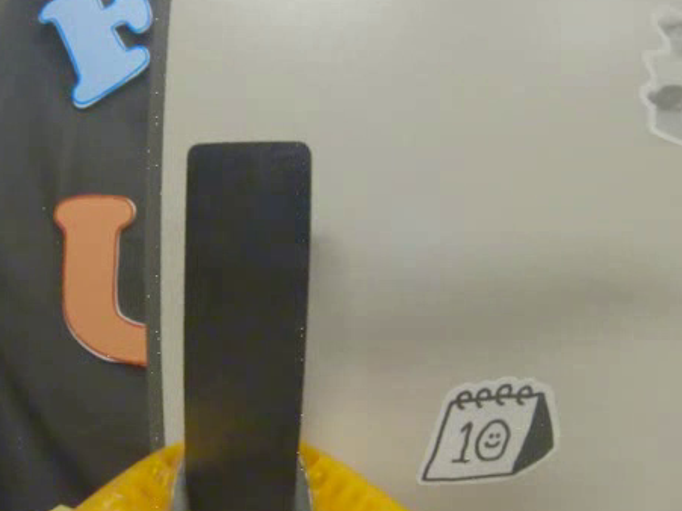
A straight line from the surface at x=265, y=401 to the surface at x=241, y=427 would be 1.2 centimeters long.
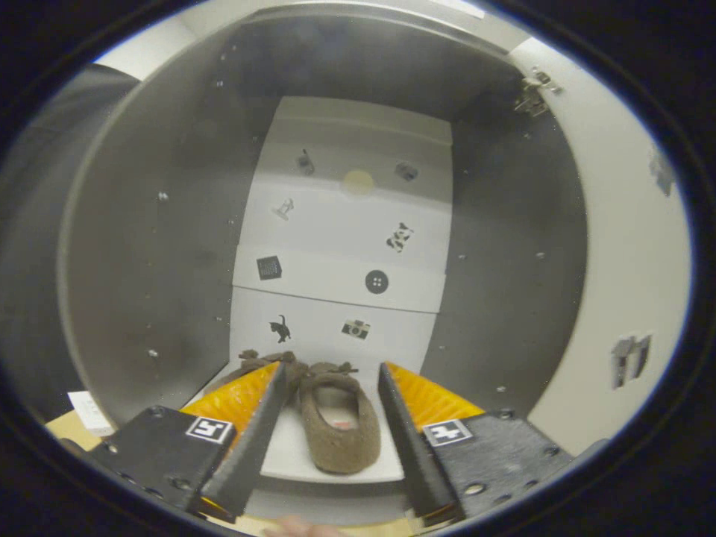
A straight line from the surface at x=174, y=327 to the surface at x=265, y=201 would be 25.9 centimeters long.
